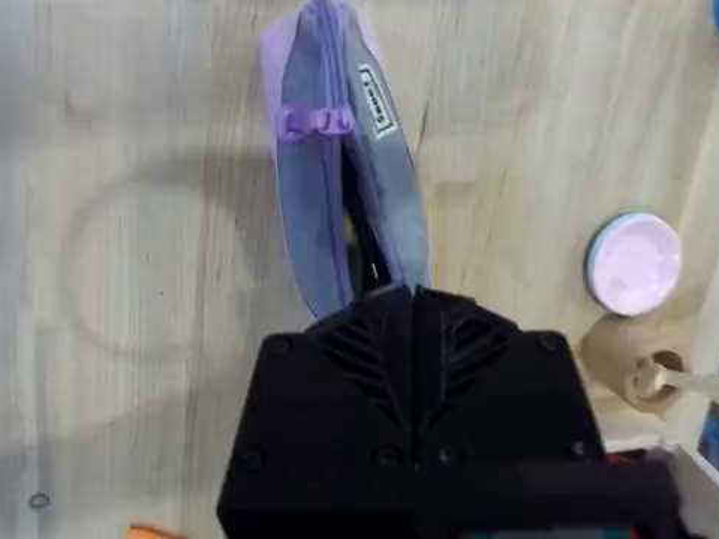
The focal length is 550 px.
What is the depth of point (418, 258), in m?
0.32
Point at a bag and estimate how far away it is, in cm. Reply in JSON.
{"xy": [351, 207], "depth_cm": 28.4}
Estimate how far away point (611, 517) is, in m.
0.10
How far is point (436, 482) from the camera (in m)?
0.10
